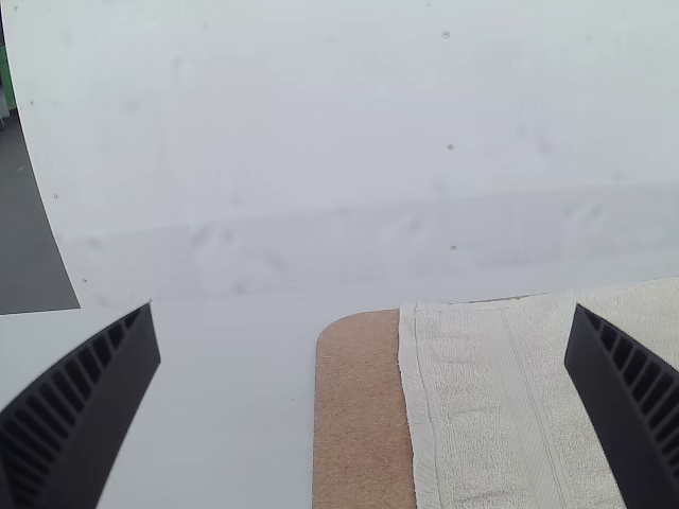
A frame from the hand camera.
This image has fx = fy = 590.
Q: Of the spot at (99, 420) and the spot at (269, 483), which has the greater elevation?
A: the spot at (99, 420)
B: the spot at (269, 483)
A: A
